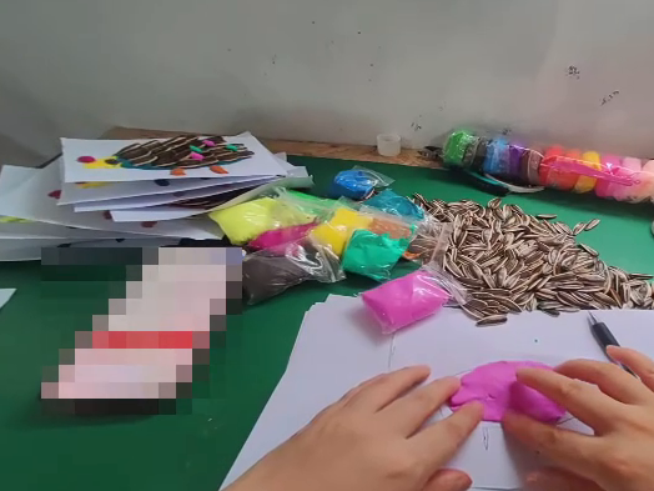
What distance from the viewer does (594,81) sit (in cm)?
37.5

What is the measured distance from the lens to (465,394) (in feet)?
0.814

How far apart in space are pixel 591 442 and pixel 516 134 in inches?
17.97

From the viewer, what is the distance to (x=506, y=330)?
0.914ft

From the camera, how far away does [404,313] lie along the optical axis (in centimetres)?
29.2

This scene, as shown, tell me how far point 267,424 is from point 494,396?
0.143 m

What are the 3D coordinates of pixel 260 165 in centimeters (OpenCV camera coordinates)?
(-5.6, -10.1, 41.5)

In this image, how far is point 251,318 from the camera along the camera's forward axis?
34.1 centimetres

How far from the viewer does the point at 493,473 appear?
209 millimetres

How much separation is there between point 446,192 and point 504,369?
27.2cm

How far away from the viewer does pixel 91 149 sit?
1.376 ft

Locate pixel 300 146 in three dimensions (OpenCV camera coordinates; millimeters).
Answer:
(-27, -169, 544)

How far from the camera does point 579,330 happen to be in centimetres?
26.1

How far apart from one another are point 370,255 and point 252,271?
9.0 centimetres

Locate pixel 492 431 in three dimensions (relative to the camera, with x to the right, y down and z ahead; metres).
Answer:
(0.101, 0.157, 0.226)

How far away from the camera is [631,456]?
0.468ft
